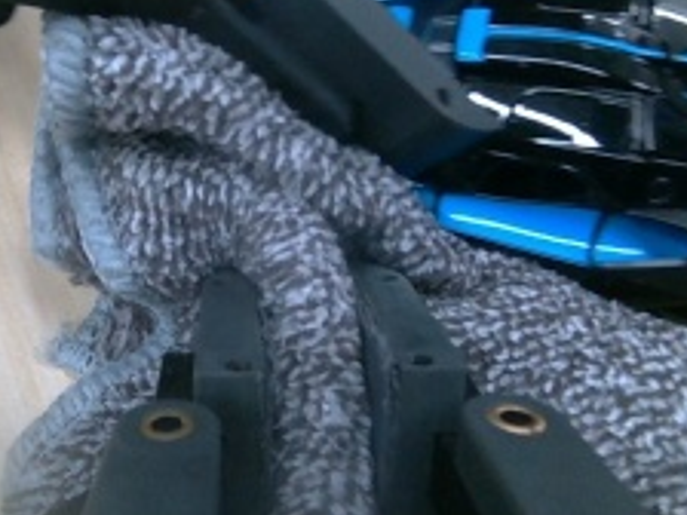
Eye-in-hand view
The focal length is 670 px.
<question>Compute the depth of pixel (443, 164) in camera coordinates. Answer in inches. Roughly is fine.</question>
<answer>4</answer>
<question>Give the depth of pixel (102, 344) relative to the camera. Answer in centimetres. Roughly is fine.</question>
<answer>10</answer>
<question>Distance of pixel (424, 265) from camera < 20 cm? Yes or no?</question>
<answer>Yes</answer>
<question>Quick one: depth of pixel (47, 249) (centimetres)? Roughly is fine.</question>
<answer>9</answer>
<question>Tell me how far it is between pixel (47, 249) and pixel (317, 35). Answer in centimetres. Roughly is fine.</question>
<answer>5</answer>
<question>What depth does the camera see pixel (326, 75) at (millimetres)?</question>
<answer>90</answer>
